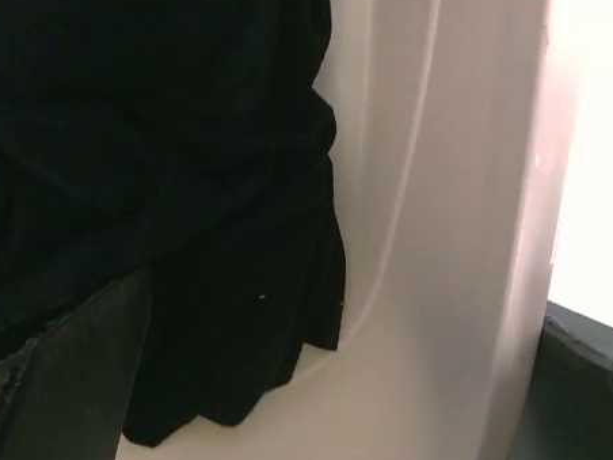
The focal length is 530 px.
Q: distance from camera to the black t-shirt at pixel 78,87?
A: ~11.6 centimetres
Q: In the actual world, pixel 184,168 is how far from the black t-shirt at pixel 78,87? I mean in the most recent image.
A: ~2.9 centimetres
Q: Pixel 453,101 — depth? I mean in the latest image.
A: ~10.9 centimetres
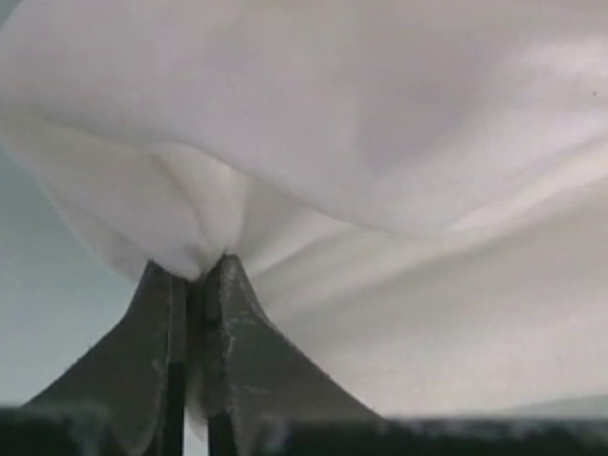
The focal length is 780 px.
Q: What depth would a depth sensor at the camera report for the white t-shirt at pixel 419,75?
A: ~15.0 centimetres
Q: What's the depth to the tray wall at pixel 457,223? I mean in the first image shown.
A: ~10.9 centimetres
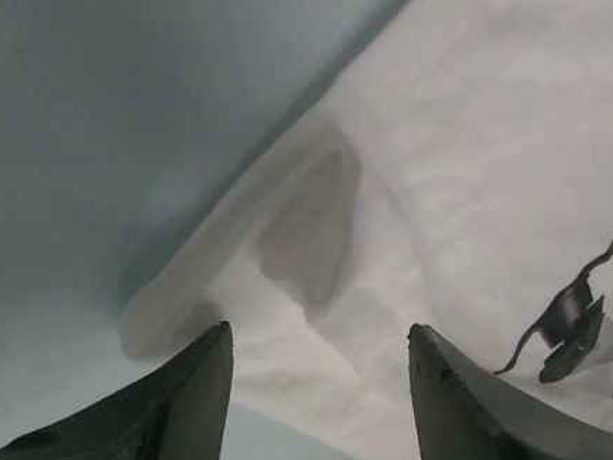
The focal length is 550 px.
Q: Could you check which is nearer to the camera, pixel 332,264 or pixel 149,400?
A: pixel 149,400
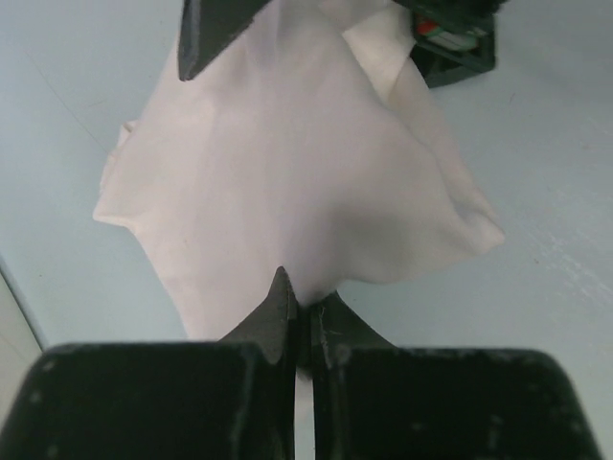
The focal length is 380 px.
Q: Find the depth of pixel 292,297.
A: ~11.1 centimetres
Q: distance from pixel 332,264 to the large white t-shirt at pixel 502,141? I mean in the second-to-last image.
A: ~7.9 centimetres
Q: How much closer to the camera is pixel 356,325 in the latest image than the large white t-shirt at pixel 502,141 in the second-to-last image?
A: 11.0 centimetres
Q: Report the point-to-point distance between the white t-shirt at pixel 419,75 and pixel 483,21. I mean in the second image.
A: ~1.7 centimetres
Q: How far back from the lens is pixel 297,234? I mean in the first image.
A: ~13.9 centimetres
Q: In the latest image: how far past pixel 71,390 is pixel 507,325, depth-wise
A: ~15.6 centimetres
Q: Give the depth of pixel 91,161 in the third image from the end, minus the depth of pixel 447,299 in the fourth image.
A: -6.4 centimetres
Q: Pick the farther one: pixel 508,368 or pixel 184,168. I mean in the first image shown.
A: pixel 184,168
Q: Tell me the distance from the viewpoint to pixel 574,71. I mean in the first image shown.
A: ~8.2 centimetres
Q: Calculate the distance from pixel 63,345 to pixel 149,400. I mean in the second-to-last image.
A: ~6.7 centimetres
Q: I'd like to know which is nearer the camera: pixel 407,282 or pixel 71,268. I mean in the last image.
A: pixel 407,282
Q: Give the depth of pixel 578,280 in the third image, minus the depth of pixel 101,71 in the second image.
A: 16.1 centimetres
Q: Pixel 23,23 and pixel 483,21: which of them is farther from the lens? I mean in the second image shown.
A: pixel 483,21
